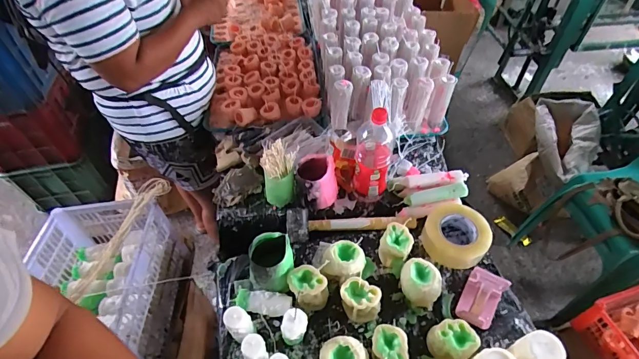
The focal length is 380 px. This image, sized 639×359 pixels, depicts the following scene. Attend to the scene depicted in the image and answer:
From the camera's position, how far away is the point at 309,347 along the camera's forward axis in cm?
69.8

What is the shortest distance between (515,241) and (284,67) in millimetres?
1151

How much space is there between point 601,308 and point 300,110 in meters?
0.980

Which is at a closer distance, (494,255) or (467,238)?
(467,238)

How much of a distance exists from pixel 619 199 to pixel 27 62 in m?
1.929

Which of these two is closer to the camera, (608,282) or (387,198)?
(387,198)

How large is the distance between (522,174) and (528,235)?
265 millimetres

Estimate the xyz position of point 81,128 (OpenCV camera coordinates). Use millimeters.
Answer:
(-905, -192, 1439)

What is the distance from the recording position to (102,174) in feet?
5.059

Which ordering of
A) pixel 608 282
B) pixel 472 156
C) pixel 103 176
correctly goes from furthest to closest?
pixel 472 156 → pixel 103 176 → pixel 608 282

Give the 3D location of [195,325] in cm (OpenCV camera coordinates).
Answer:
(-38.8, 45.5, 117.8)

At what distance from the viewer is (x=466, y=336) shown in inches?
25.26

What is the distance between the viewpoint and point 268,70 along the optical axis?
110.6cm

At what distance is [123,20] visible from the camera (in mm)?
776

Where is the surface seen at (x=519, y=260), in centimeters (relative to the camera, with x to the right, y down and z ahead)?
(81.0, 32.7, 152.9)

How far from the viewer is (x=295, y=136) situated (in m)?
0.991

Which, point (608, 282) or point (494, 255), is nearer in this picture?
point (608, 282)

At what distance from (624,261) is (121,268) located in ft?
4.614

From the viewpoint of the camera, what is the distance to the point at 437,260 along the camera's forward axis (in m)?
0.791

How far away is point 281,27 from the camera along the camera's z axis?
1.229 meters

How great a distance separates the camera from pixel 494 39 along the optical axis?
2.350m

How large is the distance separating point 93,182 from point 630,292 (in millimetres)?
1889

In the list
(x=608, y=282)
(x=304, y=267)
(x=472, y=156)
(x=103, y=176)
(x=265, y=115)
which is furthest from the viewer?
(x=472, y=156)
